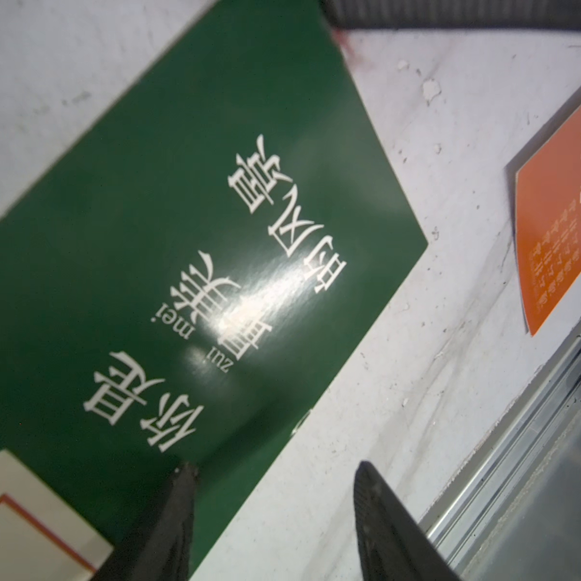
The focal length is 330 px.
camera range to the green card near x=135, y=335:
80 mm.
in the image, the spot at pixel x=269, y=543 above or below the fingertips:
Below.
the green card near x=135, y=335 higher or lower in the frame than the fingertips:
Higher.
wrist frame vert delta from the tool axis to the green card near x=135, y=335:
Up by 43 mm.
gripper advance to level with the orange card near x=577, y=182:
123 mm.
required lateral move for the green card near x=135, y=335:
Left.
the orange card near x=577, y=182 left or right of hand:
Right.
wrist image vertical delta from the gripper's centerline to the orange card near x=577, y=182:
Up by 57 mm.
